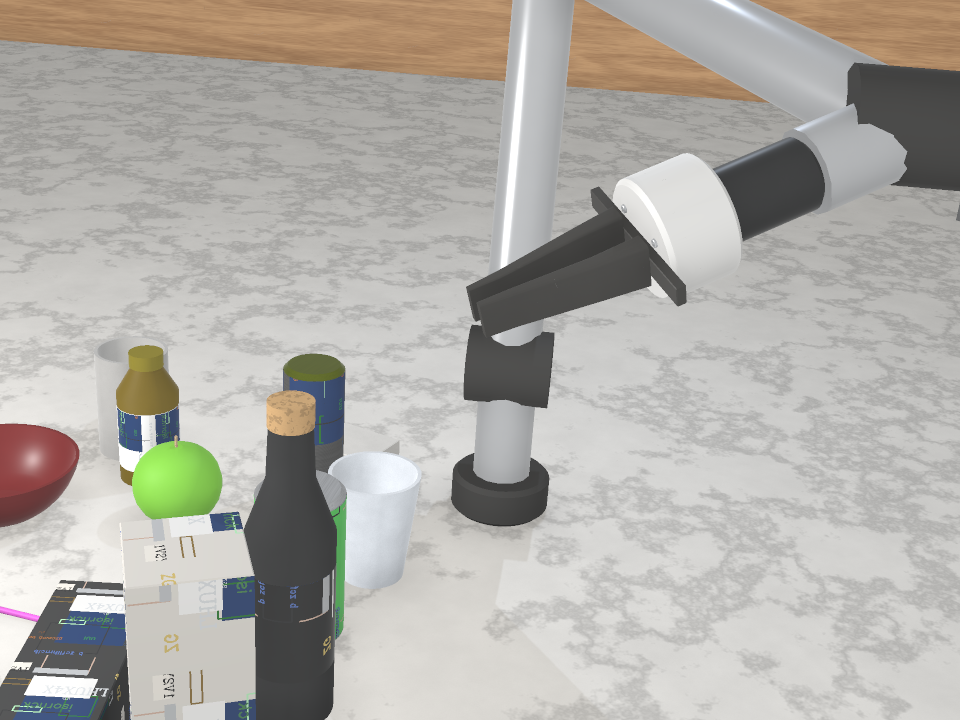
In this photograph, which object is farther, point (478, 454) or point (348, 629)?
point (478, 454)

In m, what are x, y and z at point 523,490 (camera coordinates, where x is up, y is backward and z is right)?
(-0.114, -1.085, 0.038)

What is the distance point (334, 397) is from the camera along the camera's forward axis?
1.056 meters

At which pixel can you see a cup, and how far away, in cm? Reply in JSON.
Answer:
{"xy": [377, 515], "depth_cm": 95.6}

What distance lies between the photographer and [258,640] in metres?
0.806

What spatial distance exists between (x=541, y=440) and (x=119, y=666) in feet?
1.864

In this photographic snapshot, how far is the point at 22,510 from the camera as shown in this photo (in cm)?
101.1

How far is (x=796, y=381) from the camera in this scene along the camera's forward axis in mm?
1440

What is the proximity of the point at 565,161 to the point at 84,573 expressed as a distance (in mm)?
1554

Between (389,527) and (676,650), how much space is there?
239 millimetres

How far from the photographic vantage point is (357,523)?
0.961 meters

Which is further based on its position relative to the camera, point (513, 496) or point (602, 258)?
point (513, 496)

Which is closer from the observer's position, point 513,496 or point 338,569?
point 338,569

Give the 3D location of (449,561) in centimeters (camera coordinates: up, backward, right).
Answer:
(-16.9, -103.6, -2.6)

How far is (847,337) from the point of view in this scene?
158.3 cm

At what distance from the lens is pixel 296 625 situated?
796 millimetres

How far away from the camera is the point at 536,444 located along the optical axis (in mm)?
1247

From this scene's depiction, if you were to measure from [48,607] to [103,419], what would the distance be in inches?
13.51
